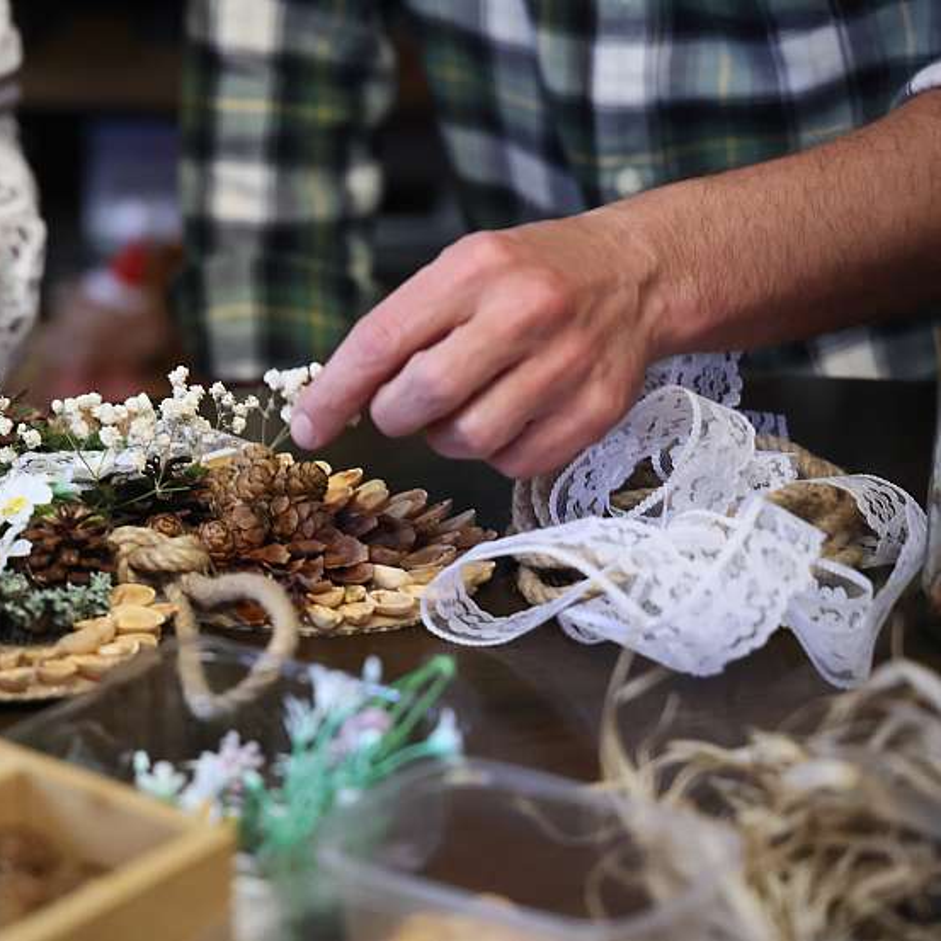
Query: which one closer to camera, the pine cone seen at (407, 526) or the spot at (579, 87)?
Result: It looks like the pine cone seen at (407, 526) is nearer.
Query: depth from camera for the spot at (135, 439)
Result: Estimated at 109.9 cm.
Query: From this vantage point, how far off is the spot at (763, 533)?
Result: The spot at (763, 533) sits about 100.1 cm away.
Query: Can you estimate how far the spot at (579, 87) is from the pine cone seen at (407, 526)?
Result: roughly 62.1 cm
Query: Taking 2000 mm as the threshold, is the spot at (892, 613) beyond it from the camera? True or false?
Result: false
